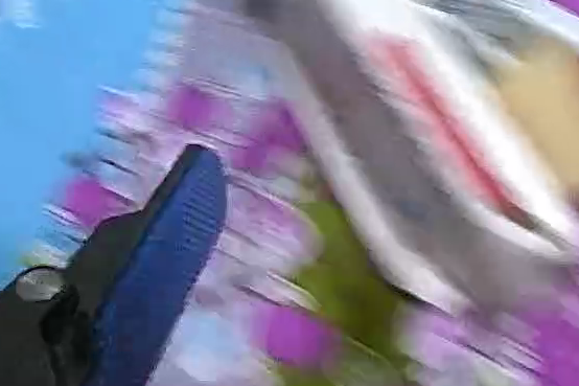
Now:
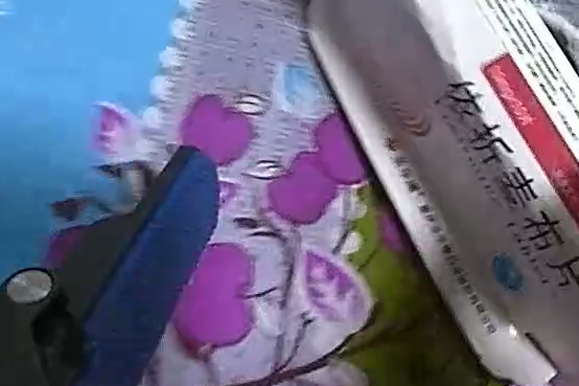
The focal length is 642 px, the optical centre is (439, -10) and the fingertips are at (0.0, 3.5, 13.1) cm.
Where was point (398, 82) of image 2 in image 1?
[336, 75]
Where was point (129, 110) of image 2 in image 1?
[128, 93]
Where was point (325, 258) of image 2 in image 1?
[277, 202]
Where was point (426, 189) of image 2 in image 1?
[358, 154]
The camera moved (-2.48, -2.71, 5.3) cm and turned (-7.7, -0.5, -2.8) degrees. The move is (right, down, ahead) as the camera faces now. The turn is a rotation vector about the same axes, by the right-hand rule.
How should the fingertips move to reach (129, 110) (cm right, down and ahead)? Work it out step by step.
In image 1: (128, 93)
Lens distortion: large, but it mostly cancels out here
Without the rotation = (128, 93) rotated by (7.7, 0.5, 2.8) degrees = (136, -9)
Shift in y = -9 - 110 = -119 px
Pixels from centre = -9 - (-10) = 1 px
Depth = (focal length * move down - pixels from centre * move ahead) / shift = (642 * (-2.71) - 1 * 5.3) / (-119) = (-1739.82 - 5.3) / (-119) = -1745.12 / (-119) = 14.7 cm
Right of the camera ~ -7.9 cm
Down from the camera ~ 3.0 cm
Offset = (right, down, depth) - fingertips = (-7.9, 3.0, 14.7) - (0.0, 3.5, 13.1) = (-7.9, -0.5, 1.6) cm
Is that point where the fingertips would close? no
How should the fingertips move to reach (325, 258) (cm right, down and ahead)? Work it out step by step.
In image 1: (277, 202)
Lens distortion: large, but it mostly cancels out here
Without the rotation = (277, 202) rotated by (7.7, 0.5, 2.8) degrees = (280, 102)
Shift in y = 102 - 258 = -156 px
Pixels from centre = 102 - (-10) = 112 px
Depth = (focal length * move down - pixels from centre * move ahead) / shift = (642 * (-2.71) - 112 * 5.3) / (-156) = (-1739.82 - 593.6) / (-156) = -2333.42 / (-156) = 15.0 cm
Right of the camera ~ -2.9 cm
Down from the camera ~ 6.7 cm
Offset = (right, down, depth) - fingertips = (-2.9, 6.7, 15.0) - (0.0, 3.5, 13.1) = (-2.9, 3.2, 1.9) cm
Is that point where the fingertips would close? no
